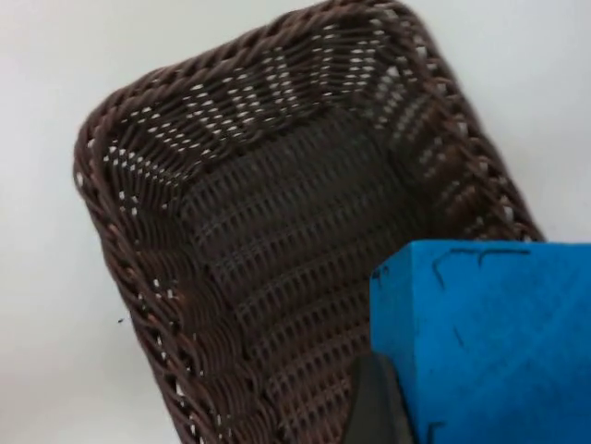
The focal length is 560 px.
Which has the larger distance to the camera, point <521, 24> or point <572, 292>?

Point <521, 24>.

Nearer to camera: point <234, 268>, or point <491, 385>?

Point <491, 385>.

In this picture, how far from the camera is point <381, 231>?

12.5 inches.

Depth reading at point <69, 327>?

12.7 inches.

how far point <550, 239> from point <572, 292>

10.0 inches.

